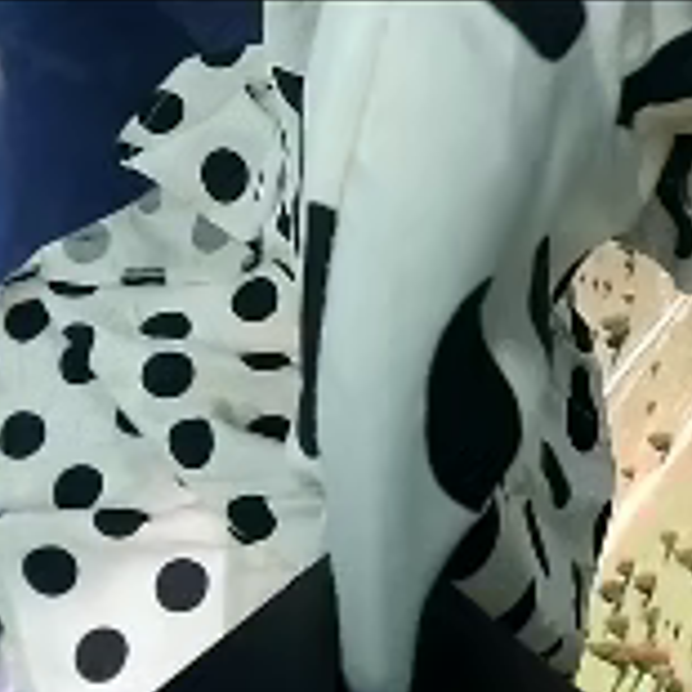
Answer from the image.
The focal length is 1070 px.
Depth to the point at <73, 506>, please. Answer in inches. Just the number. 22
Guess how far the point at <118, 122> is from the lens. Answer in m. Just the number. 0.68
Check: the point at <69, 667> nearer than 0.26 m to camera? No
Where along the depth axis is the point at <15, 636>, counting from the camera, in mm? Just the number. 537
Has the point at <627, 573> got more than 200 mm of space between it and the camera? Yes
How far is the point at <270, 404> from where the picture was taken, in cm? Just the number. 56
